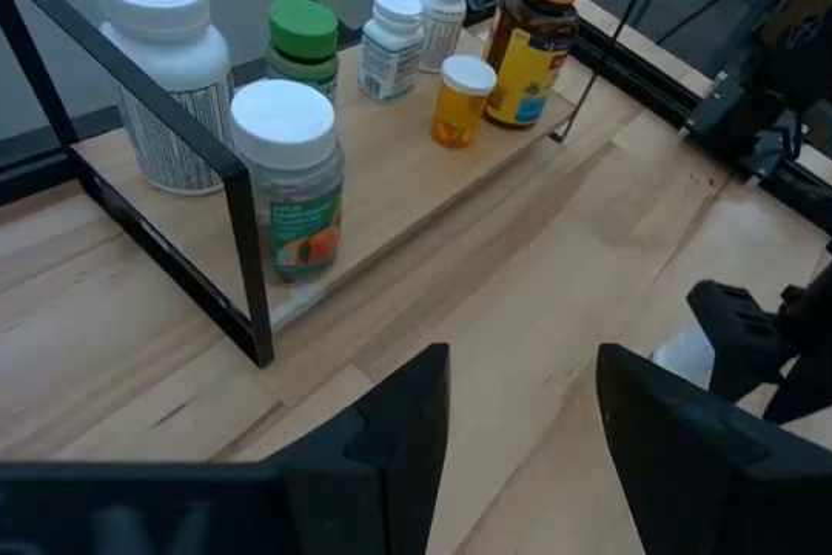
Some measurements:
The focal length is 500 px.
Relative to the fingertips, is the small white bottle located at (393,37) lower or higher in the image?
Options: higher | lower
higher
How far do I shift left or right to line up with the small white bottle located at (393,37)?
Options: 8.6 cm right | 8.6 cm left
8.6 cm left
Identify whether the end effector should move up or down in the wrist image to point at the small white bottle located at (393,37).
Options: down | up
up
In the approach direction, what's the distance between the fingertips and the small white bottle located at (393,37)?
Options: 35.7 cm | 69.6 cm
35.7 cm
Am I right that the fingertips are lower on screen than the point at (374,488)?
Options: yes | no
no
